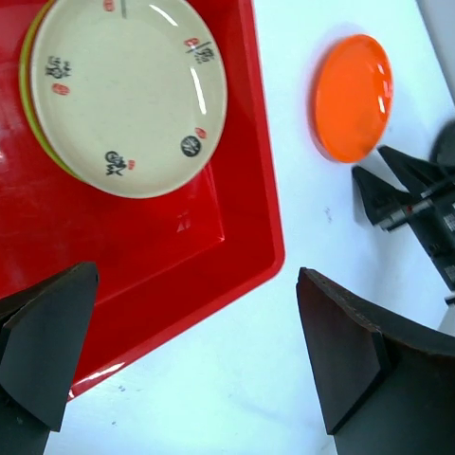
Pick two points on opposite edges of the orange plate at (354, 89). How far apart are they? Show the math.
True span ~ 14.9 cm
Edges: (353, 36), (353, 161)
Apparent span = 161 - 36 = 125 px
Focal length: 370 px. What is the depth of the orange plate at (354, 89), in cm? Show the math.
Depth = focal length * true span / apparent span = 370 * 14.9 / 125 = 44.1 cm
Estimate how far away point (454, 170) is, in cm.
47.1
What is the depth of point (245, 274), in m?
0.349
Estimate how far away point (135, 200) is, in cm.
33.5
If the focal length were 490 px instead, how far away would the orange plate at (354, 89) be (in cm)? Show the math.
Depth = focal length * true span / apparent span = 490 * 14.9 / 125 = 58.4 cm
